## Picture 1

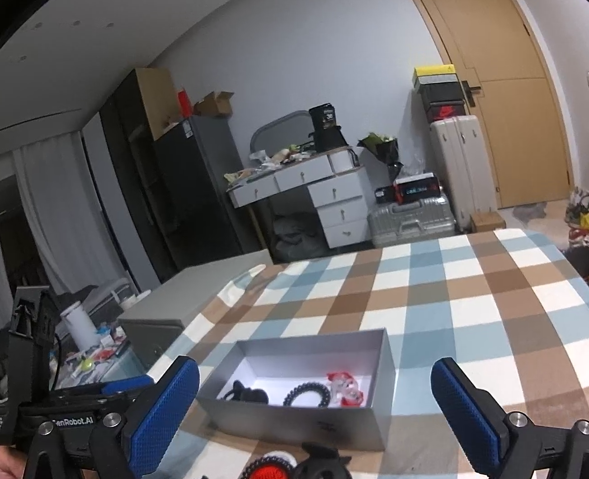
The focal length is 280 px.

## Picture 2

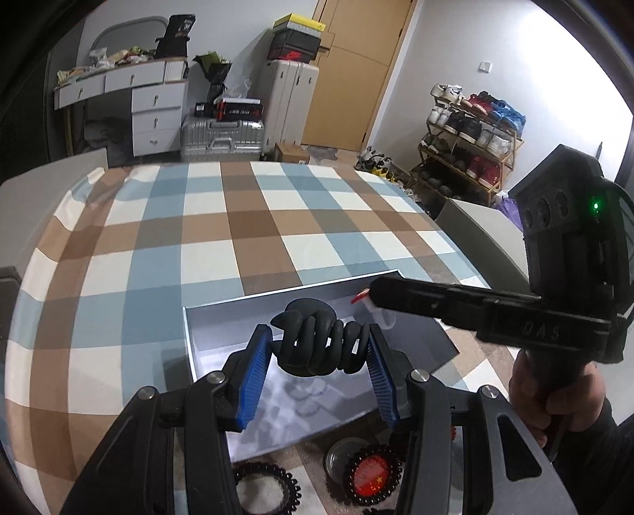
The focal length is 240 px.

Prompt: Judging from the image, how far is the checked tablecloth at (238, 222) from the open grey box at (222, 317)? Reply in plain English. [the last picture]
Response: From the checked tablecloth at (238, 222) to the open grey box at (222, 317) it is 0.6 ft.

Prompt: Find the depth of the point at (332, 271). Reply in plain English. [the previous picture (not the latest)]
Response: The estimated depth of the point at (332, 271) from the camera is 1.9 ft.

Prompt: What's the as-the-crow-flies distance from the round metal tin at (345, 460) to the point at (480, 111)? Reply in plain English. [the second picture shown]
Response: The 3D distance between the round metal tin at (345, 460) and the point at (480, 111) comes to 5.4 ft.

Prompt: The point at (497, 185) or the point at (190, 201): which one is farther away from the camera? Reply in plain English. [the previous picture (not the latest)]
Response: Depth comparison of the point at (497, 185) and the point at (190, 201): the farther is the point at (190, 201).

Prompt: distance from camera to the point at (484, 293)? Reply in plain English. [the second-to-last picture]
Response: Seen from the camera, the point at (484, 293) lies at a depth of 1.0 ft.

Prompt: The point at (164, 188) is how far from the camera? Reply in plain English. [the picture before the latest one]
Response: The camera sees the point at (164, 188) at a depth of 7.8 ft.

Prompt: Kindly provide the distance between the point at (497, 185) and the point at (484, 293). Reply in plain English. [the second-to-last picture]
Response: Taking depth into account, the point at (497, 185) and the point at (484, 293) are 6.4 ft apart.

